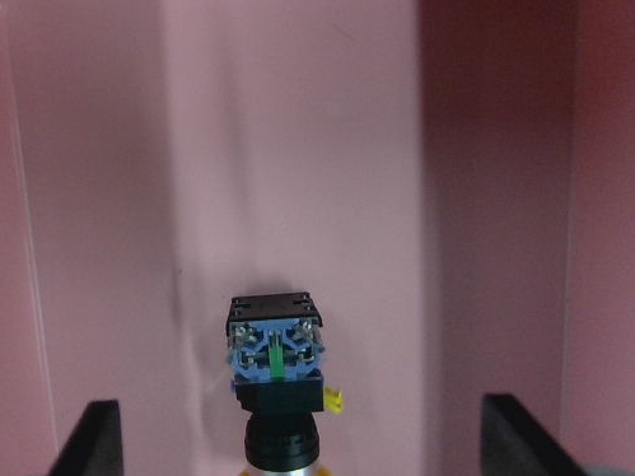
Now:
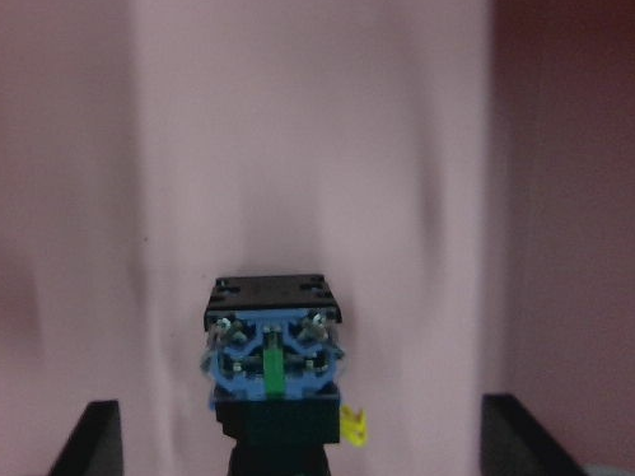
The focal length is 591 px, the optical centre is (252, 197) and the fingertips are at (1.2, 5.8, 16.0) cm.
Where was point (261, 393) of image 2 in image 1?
[268, 378]
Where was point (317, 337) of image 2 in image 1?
[306, 338]
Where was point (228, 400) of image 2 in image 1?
[245, 383]
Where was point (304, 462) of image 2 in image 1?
[299, 425]
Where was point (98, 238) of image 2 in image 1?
[145, 271]
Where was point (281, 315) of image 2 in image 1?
[280, 323]
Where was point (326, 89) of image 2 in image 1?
[307, 161]
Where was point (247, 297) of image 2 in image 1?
[256, 311]
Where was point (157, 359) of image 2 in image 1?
[189, 357]
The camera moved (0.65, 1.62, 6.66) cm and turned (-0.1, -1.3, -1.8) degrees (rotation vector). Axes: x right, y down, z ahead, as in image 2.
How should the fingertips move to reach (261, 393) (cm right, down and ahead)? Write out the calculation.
In image 1: (268, 378)
Lens distortion: small
With the camera's turn undone = (268, 378) rotated by (0.1, 1.3, 1.8) degrees = (276, 378)
Parallax in x = 276 - 261 = 15 px
Pixels from centre = 276 - 252 = 24 px
Depth = (focal length * move right - pixels from centre * move ahead) / parallax = (591 * 0.65 - 24 * 6.66) / 15 = (384.15 - 159.84) / 15 = 224.31 / 15 = 15.0 cm
Right of the camera = (x - centre x) * depth / focal length = (261 - 252) * 15.0 / 591 = 0.2 cm
Down from the camera = (y - centre y) * depth / focal length = (393 - 197) * 15.0 / 591 = 5.0 cm
From the fingertips = (right, down, depth) - fingertips = (0.2, 5.0, 15.0) - (1.2, 5.8, 16.0) = (-1.0, -0.8, -1.0) cm
Between the fingers? yes
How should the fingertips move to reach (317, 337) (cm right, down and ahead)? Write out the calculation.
In image 1: (306, 338)
Lens distortion: small
With the camera's turn undone = (306, 338) rotated by (0.1, 1.3, 1.8) degrees = (315, 339)
Parallax in x = 315 - 317 = -2 px, too small to triangulate
Depth by eye ~ 15.1 cm
Right of the camera = (x - centre x) * depth / focal length = (317 - 252) * 15.1 / 591 = 1.7 cm
Down from the camera = (y - centre y) * depth / focal length = (337 - 197) * 15.1 / 591 = 3.6 cm
From the fingertips = (right, down, depth) - fingertips = (1.7, 3.6, 15.1) - (1.2, 5.8, 16.0) = (0.5, -2.2, -0.9) cm
Between the fingers? no
